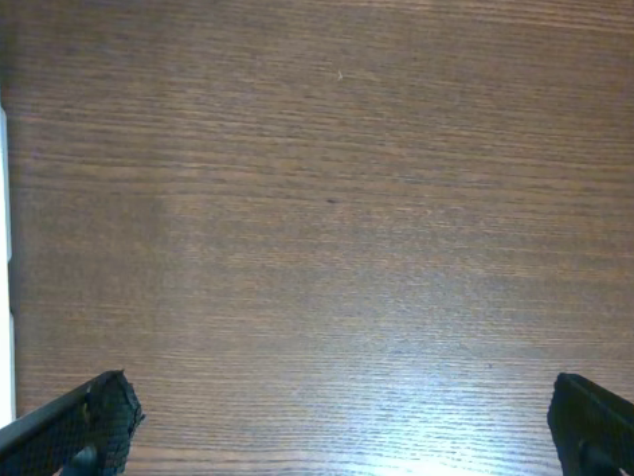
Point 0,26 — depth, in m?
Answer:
0.222 metres.
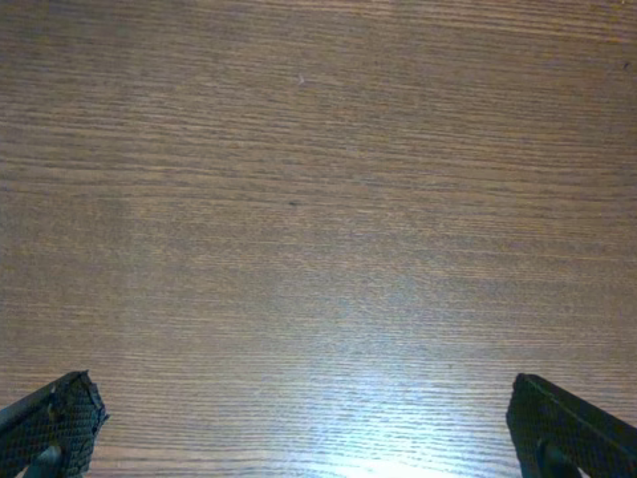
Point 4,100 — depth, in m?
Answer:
0.212 metres.
